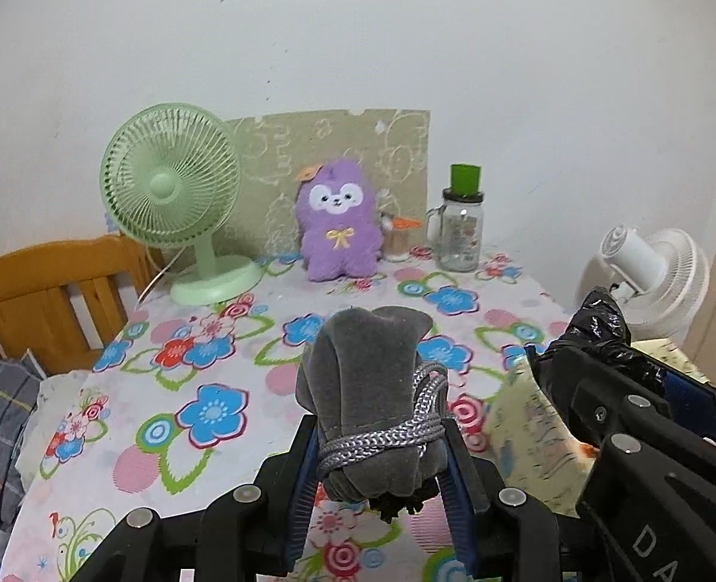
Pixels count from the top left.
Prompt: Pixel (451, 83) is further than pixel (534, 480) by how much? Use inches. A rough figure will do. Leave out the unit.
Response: 16

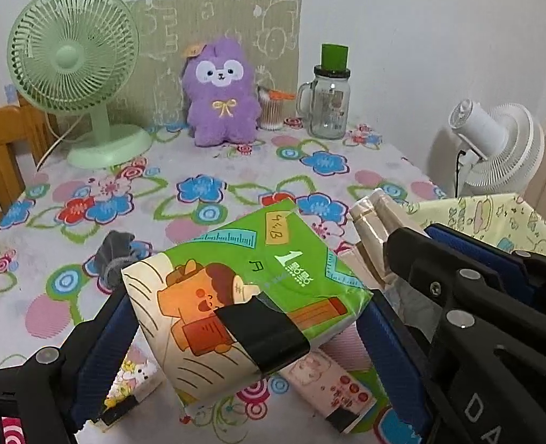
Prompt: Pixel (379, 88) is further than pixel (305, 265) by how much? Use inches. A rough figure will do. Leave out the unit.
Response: 25

